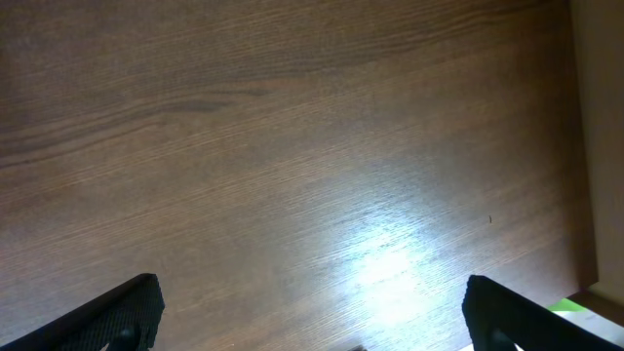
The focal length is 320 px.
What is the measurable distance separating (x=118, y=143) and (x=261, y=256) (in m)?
0.175

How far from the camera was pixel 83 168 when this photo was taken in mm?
284

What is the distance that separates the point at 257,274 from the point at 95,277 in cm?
15.5

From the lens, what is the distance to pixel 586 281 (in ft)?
1.456

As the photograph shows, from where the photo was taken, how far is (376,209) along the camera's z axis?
0.353 metres

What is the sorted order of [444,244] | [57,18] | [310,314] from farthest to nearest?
[444,244], [310,314], [57,18]

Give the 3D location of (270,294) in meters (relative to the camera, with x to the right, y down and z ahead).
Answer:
(-0.042, 0.130, 0.340)

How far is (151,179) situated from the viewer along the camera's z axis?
29.8cm

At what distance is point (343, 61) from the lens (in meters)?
0.322

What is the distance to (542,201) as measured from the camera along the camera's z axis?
406 mm

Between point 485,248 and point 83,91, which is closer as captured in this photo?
point 83,91

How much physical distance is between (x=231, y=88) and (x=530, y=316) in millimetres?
287

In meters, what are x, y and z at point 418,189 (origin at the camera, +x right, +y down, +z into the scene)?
(0.125, 0.018, 0.361)

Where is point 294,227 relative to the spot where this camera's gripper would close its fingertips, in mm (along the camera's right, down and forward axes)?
(-15, 22, 240)

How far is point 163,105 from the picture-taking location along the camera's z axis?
291 mm

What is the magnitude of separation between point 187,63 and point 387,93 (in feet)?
0.661

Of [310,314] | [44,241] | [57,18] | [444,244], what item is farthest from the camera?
[444,244]

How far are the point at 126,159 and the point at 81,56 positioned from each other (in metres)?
0.095

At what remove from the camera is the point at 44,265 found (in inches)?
11.38

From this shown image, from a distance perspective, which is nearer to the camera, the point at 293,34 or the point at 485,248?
the point at 293,34

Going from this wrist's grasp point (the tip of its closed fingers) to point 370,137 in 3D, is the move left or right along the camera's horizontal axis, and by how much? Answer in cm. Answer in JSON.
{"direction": "right", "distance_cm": 6.5}

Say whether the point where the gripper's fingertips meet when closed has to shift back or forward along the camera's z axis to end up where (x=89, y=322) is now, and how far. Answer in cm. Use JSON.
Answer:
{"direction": "back", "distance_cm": 2.9}

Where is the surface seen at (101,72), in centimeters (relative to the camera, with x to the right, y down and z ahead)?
(-18.3, -9.0, 27.7)

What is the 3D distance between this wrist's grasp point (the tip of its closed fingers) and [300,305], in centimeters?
27.8

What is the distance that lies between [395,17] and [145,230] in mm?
330

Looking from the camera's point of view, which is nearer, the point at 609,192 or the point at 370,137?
the point at 370,137

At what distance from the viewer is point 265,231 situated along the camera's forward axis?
0.329 meters
